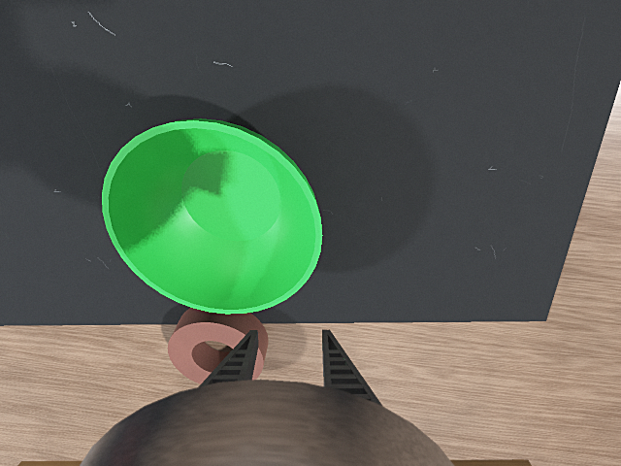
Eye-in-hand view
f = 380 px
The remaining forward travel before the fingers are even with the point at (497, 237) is 0.10 metres.
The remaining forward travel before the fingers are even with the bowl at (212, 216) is 0.10 metres.
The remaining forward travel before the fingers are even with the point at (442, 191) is 0.09 metres.
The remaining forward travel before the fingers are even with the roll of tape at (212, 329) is 0.11 metres.
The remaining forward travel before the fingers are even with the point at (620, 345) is 0.11 metres.
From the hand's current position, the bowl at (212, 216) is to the left.
